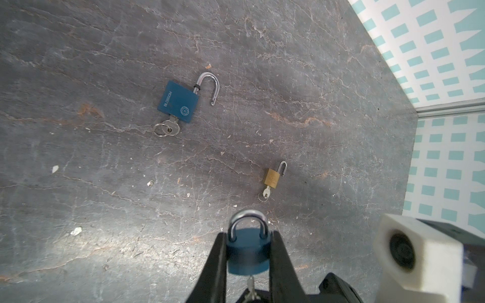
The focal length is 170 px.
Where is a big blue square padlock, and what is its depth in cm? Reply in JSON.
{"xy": [179, 100], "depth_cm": 19.9}
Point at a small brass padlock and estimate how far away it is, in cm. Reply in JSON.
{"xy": [271, 177], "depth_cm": 27.2}
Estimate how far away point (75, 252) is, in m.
0.165
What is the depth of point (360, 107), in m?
0.422
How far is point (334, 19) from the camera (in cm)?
36.8
